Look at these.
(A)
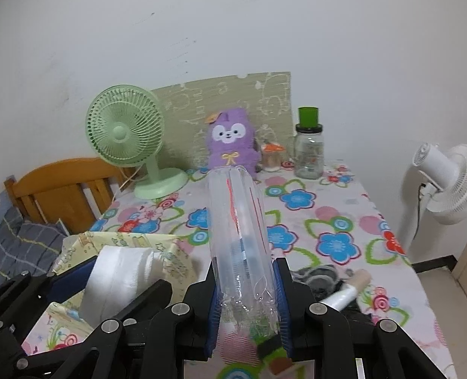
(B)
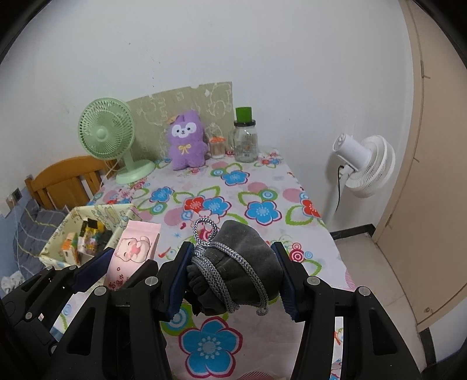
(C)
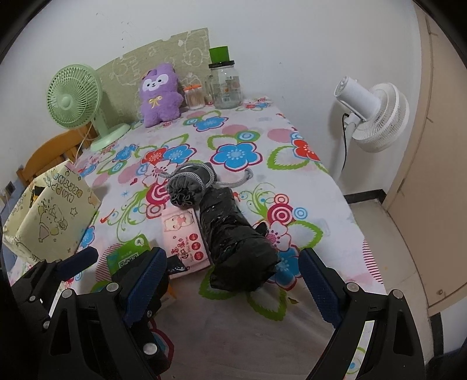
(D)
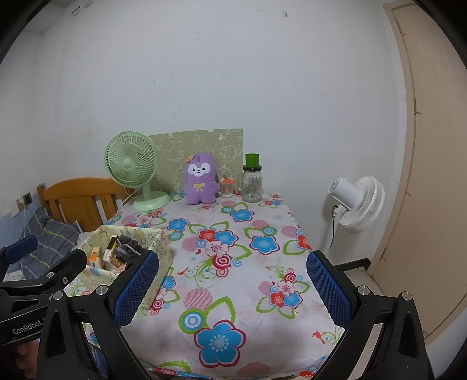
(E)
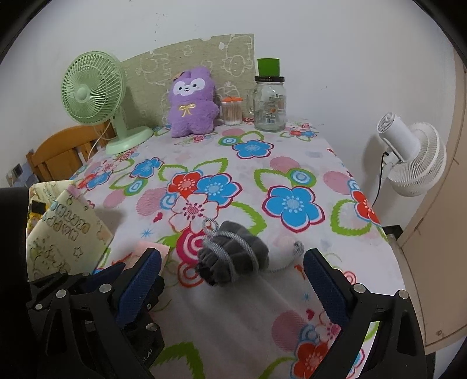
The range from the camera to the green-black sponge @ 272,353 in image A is 20.6 centimetres.
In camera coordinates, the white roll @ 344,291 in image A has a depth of 23.5 centimetres.
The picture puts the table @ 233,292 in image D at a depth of 33.0 centimetres.
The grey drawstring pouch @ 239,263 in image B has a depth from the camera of 9.0 centimetres.
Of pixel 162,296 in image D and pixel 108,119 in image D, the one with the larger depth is pixel 108,119 in image D.
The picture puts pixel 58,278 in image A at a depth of 11.9 centimetres.
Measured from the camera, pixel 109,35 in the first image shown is 56.3 centimetres away.
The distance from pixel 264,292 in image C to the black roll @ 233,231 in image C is 5.7 centimetres.
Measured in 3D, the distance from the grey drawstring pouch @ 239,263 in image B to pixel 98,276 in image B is 12.0 centimetres.
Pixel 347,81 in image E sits 40.0 centimetres from the camera.
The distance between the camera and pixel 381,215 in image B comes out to 101.7 centimetres.
